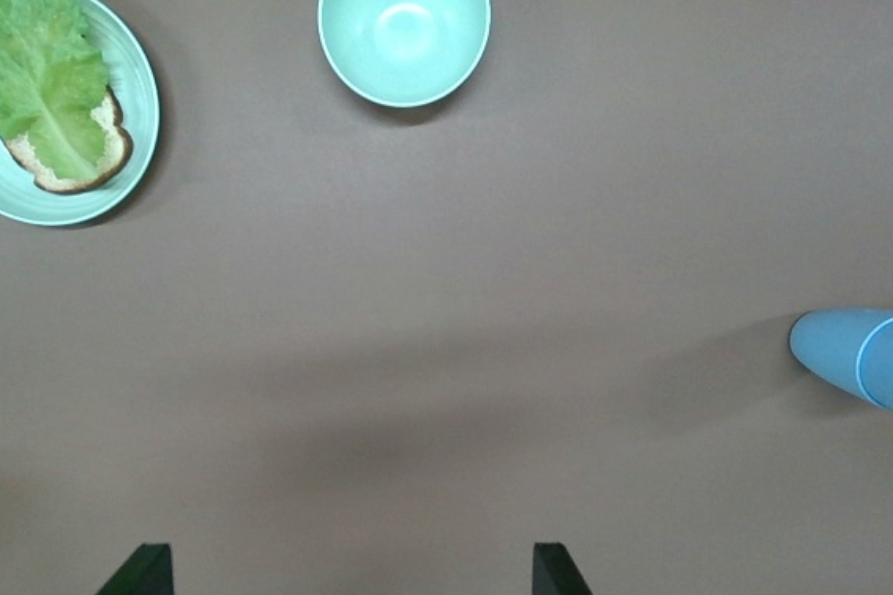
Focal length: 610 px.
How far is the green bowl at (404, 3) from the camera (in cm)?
49.2
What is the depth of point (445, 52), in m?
0.516
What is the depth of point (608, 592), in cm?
61.9
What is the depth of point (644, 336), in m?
0.575
